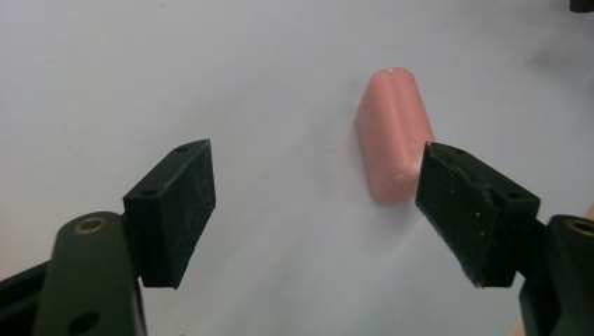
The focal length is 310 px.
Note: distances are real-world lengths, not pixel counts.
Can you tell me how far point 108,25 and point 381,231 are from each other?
0.28m

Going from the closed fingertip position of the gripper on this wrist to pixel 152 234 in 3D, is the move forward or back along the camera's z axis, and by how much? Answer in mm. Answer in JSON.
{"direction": "back", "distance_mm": 37}

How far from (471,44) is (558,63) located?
7.9 centimetres

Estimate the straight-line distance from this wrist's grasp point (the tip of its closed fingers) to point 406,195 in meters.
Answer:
0.10

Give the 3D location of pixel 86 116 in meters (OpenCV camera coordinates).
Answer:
(-0.159, -0.039, 0.227)

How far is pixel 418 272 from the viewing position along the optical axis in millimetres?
192

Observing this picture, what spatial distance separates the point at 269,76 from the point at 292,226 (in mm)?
125

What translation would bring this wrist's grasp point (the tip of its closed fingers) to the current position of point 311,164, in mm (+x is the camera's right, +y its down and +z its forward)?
(1, -5, 108)

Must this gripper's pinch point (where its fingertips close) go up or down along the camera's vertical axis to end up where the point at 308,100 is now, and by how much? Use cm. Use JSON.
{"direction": "up", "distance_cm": 5.6}

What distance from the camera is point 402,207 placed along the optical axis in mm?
209

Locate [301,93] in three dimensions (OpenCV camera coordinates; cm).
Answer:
(0.4, -6.0, 24.4)

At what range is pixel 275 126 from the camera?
23.1 centimetres

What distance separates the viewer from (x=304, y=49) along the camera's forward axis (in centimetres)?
26.3

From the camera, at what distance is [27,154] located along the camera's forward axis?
213 millimetres

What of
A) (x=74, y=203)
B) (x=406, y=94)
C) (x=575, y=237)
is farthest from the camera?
(x=74, y=203)

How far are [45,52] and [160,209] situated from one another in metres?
0.27

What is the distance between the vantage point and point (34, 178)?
0.21m

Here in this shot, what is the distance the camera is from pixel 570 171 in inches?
8.94

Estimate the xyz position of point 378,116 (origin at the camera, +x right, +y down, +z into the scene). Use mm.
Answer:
(50, -31, 185)

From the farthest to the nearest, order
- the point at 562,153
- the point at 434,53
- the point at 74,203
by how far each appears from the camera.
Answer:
1. the point at 434,53
2. the point at 562,153
3. the point at 74,203

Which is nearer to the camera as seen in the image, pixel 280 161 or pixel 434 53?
pixel 280 161

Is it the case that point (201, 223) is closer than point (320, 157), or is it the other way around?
point (201, 223)

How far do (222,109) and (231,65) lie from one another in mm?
45

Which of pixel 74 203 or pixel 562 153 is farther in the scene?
pixel 562 153

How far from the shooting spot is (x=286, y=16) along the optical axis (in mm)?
279

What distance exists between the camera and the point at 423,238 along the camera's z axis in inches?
7.91
